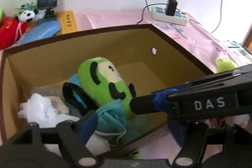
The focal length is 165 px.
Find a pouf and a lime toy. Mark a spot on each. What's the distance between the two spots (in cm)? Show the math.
Pouf: at (112, 119), depth ≈ 20.6 cm
Lime toy: at (225, 63), depth ≈ 40.3 cm
Gap in the image plane ≈ 28.9 cm
Depth gap = 40.3 - 20.6 = 19.7 cm
Straight-line distance = sqrt(gap in the image plane^2 + depth gap^2) = sqrt(28.9^2 + 19.7^2) = 35.0 cm
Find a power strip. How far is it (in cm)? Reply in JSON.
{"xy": [168, 18], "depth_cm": 66.9}
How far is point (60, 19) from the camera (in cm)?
51.9
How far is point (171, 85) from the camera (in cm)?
36.7
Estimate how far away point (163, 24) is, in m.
0.657
